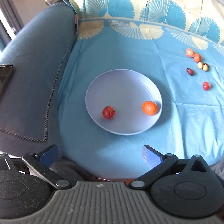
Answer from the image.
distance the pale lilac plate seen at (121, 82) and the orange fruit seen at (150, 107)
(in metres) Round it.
0.12 metres.
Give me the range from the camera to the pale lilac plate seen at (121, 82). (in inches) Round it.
14 inches.
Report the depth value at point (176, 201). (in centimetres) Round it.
4 centimetres.
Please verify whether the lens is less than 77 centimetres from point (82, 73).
Yes.
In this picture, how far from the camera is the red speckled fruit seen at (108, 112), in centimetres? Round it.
30 centimetres.
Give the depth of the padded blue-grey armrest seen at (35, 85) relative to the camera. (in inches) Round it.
10 inches.
